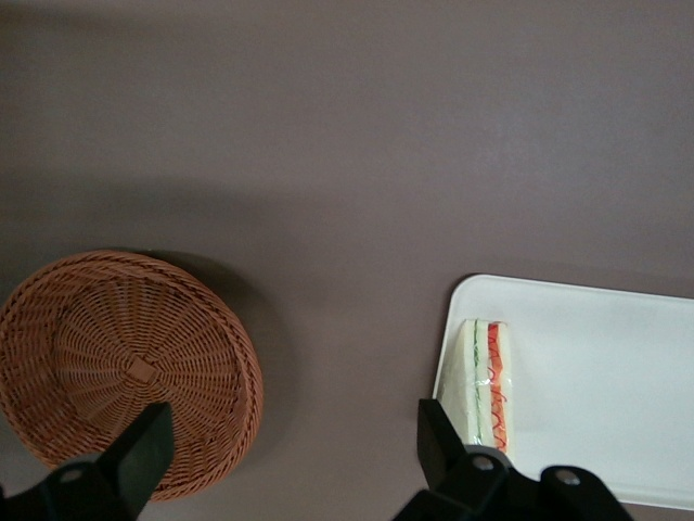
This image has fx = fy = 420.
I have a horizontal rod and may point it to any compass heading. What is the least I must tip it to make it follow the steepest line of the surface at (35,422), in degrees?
59
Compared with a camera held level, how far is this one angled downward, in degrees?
77
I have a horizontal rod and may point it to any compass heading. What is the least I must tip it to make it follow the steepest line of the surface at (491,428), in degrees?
40
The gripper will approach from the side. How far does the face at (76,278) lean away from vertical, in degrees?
28
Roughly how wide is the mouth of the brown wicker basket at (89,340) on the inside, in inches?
10.3
